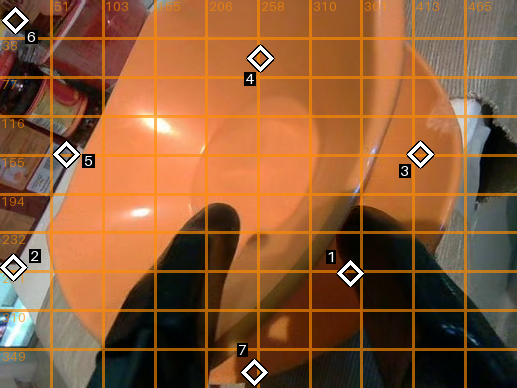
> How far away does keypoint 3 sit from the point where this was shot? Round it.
0.12 m.
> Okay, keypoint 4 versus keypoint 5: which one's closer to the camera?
It looks like keypoint 4 is nearer.
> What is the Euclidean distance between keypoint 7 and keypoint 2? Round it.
Just about 0.42 m.
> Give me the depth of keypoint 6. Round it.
Its depth is about 0.36 m.
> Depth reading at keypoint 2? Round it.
It's about 0.41 m away.
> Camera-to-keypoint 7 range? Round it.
The camera is 0.13 m from keypoint 7.
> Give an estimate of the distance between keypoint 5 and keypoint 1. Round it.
Close to 0.42 m.
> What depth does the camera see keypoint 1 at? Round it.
Maybe 0.10 m.
